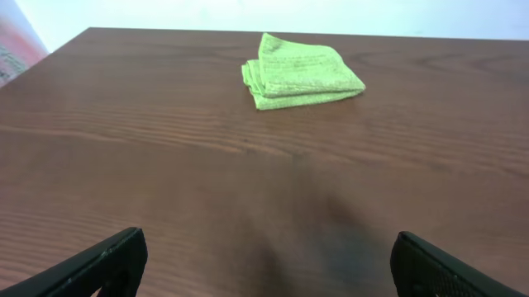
hand lined up w/ the cloth seen at (300, 75) to within 2cm? Answer yes or no.
No
what is distance of the cloth seen at (300, 75) to the camera
Measure in centimetres.
~38.4cm
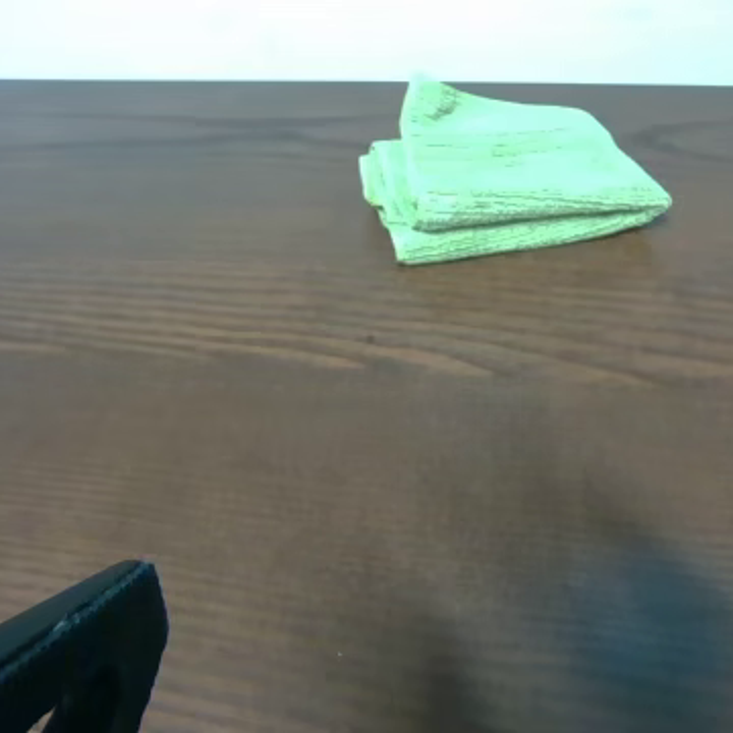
hand lined up w/ the cloth seen at (508, 176) to within 1cm? Answer yes or no.
No
what is distance of the cloth seen at (508, 176) to the camera
Measure in centimetres.
~37.5cm
